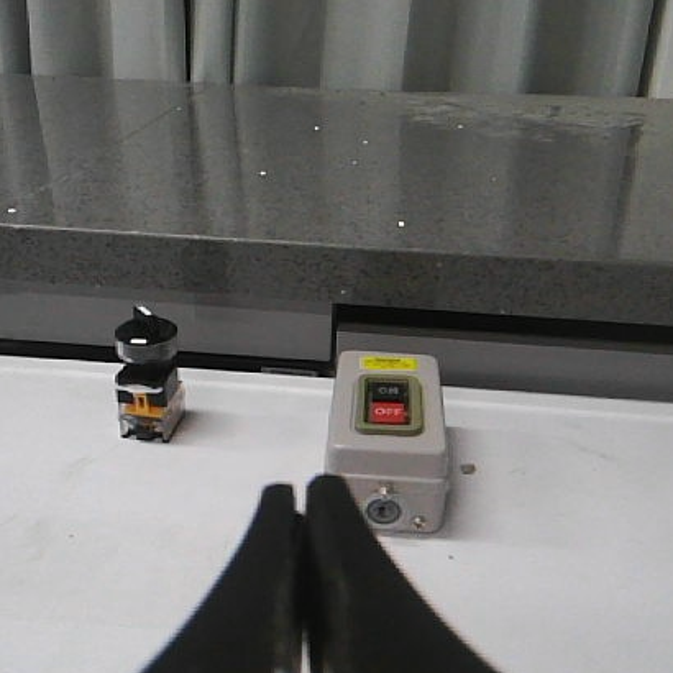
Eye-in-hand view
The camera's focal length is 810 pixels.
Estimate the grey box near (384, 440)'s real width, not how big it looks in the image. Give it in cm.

Around 5.8 centimeters.

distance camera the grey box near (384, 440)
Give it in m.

Around 0.383 meters.

